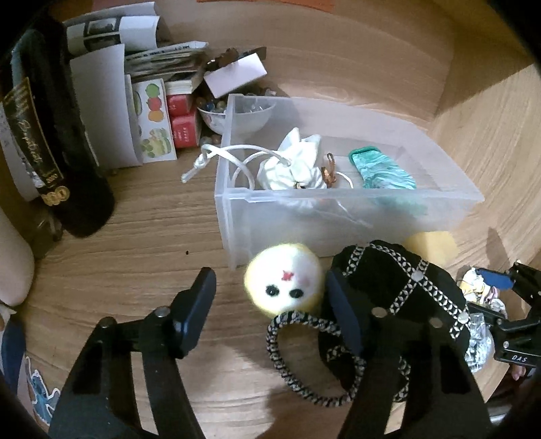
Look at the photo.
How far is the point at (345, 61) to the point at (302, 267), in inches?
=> 13.6
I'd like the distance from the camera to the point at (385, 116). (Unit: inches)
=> 8.6
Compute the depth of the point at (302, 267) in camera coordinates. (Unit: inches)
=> 4.3
